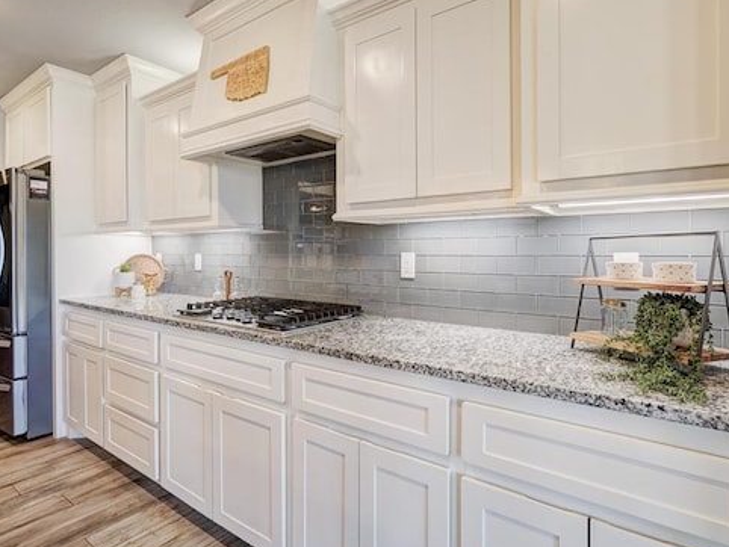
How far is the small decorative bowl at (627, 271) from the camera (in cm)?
130.9
